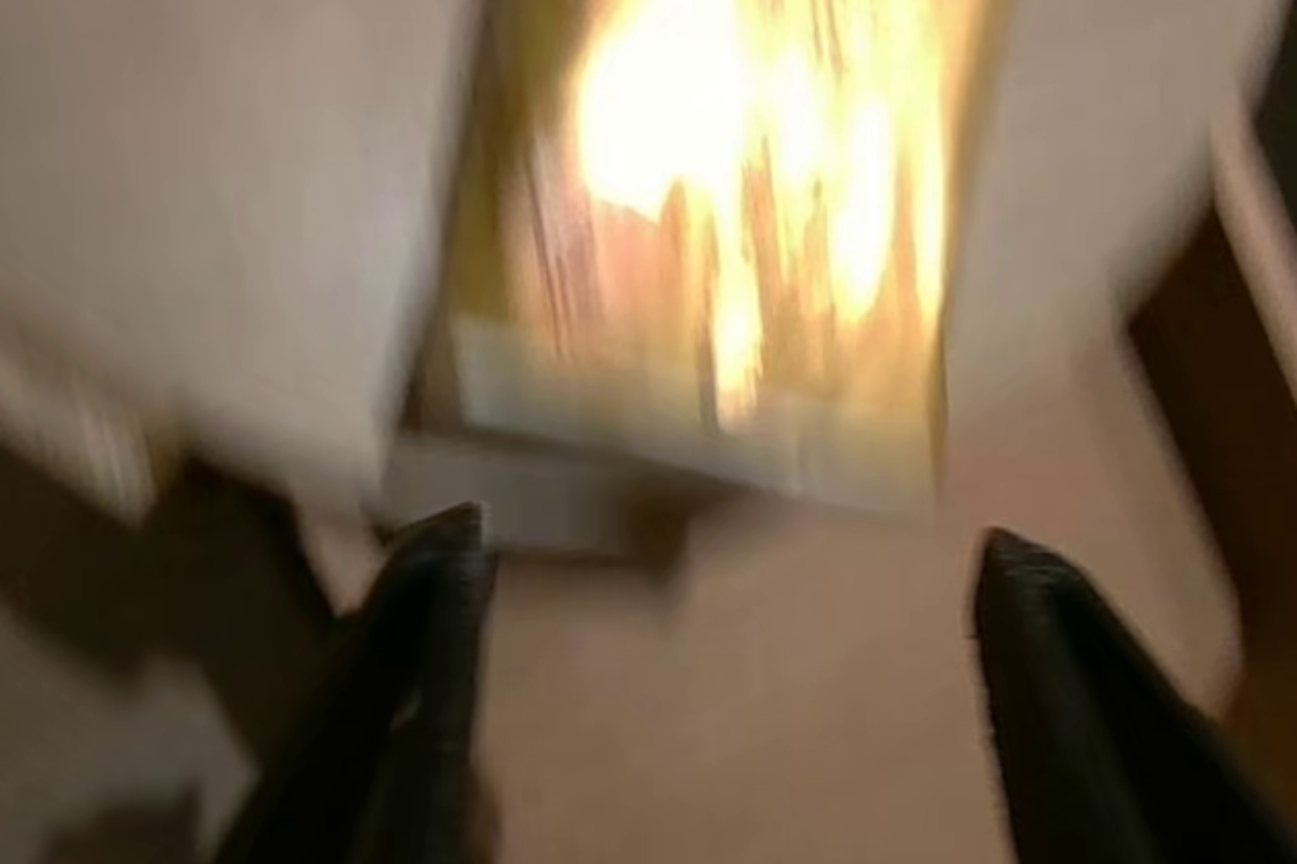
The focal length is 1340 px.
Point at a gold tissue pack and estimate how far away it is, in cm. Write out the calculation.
Position in the image: (749, 3)
Endpoints: (472, 94), (958, 175)
Size in pixels = √((958 - 472)² + (175 - 94)²) = 493 px
True size ≈ 8.7 cm
Depth = focal length × true size / size in pixels = 1340 × 8.7 / 493 = 23.6 cm
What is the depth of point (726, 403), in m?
0.235
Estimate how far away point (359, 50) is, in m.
0.299
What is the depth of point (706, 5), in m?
0.227
